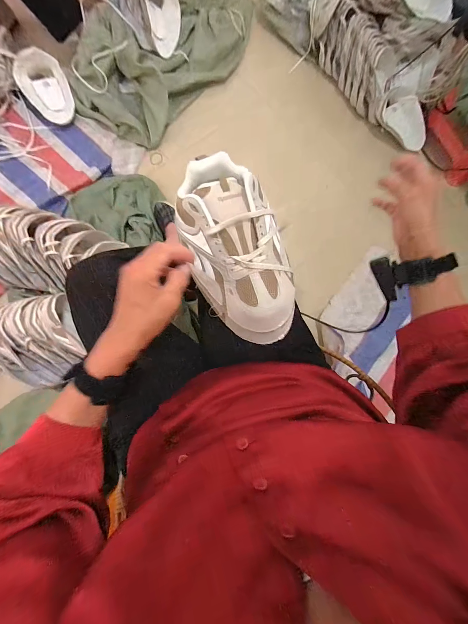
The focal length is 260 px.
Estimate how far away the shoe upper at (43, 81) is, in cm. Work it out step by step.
Edge pixels: (24, 49), (65, 125)
Physical size parallel to the image plane ≈ 30.7 cm
Apparent size = sqrt((65 - 24)^2 + (125 - 49)^2) = 86 px
Distance = focal length * physical size / apparent size = 260 * 30.7 / 86 = 92.8 cm
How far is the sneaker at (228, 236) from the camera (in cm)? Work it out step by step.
Edge pixels: (203, 157), (267, 344)
Physical size parallel to the image plane ≈ 30.9 cm
Apparent size = sqrt((267 - 203)^2 + (344 - 157)^2) = 198 px
Distance = focal length * physical size / apparent size = 260 * 30.9 / 198 = 40.6 cm
